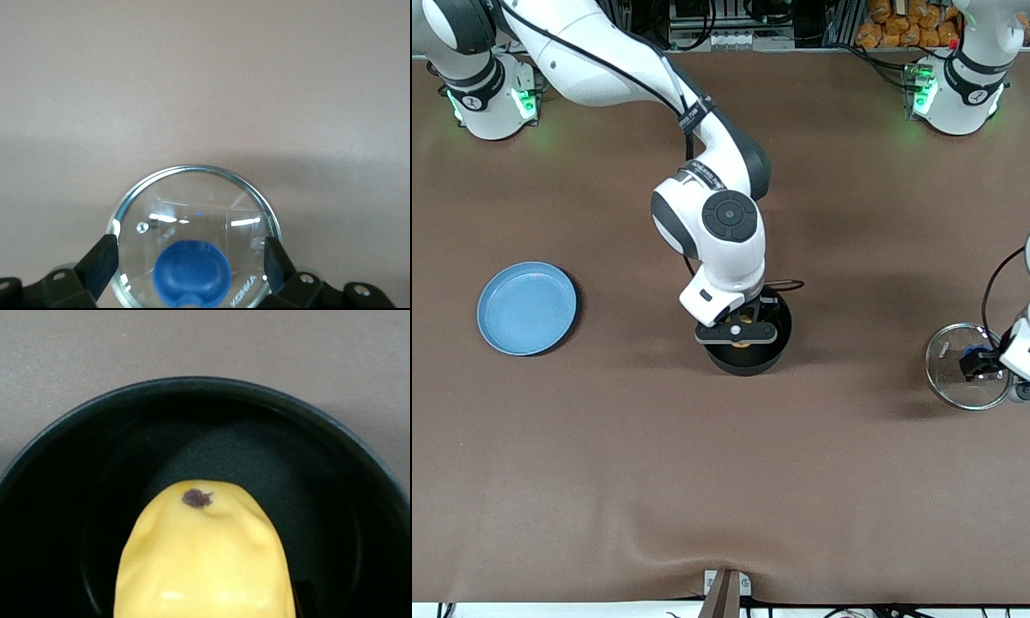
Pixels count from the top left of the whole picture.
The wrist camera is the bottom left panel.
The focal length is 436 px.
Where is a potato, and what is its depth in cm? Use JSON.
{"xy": [206, 603], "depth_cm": 10.2}
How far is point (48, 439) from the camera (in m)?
0.15
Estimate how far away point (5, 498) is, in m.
0.16
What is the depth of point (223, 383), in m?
0.15
